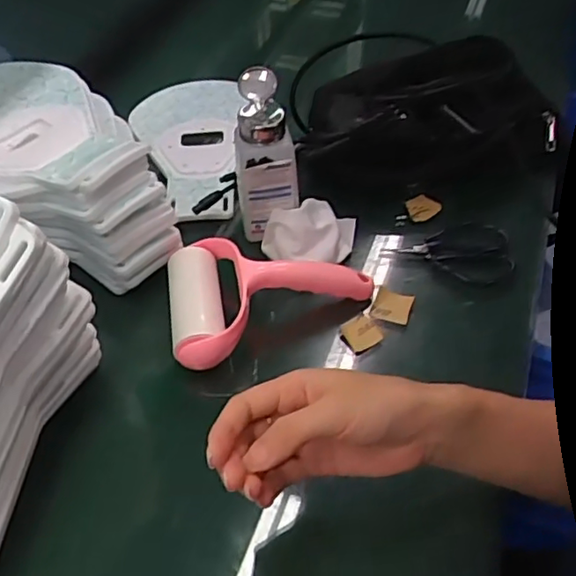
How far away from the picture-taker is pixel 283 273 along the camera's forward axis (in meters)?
0.508

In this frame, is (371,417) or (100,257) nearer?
(371,417)

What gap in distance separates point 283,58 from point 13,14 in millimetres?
663

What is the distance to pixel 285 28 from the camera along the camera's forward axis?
1.536m

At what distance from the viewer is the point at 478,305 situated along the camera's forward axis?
1.761ft

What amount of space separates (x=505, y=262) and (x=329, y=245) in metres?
0.161

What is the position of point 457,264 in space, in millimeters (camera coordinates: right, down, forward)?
(157, -22, 564)

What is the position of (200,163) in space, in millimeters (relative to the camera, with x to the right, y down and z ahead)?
(-98, -139, 679)

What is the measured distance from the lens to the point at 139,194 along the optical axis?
0.506 m

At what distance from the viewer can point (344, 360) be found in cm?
50.4

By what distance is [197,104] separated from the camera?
748 millimetres

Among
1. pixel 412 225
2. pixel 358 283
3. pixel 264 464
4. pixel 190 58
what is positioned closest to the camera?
pixel 264 464

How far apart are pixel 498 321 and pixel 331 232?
6.52 inches

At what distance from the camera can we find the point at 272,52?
1543mm

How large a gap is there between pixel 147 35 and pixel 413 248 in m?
1.074

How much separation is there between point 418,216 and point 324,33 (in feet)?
3.654

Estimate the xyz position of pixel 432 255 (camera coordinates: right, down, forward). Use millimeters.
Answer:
(135, -30, 571)

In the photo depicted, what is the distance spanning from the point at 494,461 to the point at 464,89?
396mm

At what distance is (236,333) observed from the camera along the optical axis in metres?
0.487

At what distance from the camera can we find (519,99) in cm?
62.5

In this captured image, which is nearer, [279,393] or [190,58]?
[279,393]

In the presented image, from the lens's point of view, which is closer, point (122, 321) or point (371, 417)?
point (371, 417)

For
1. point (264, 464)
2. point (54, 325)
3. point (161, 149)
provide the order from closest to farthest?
point (264, 464)
point (54, 325)
point (161, 149)
